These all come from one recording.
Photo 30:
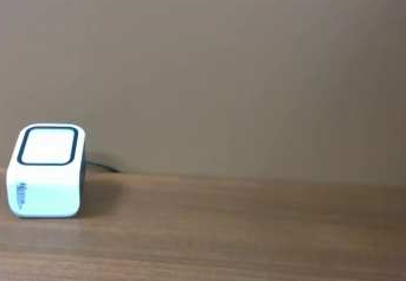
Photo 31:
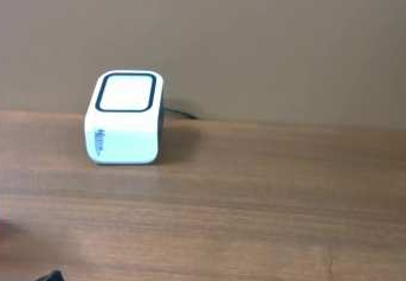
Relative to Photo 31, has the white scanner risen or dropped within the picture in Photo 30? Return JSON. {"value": "dropped"}
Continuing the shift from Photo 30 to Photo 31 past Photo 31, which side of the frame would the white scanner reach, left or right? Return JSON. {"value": "right"}
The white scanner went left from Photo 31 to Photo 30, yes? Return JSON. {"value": "yes"}
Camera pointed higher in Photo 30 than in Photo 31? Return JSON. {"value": "yes"}
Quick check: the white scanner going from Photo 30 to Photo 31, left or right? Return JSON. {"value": "right"}
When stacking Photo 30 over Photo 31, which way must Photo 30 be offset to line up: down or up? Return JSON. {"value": "up"}
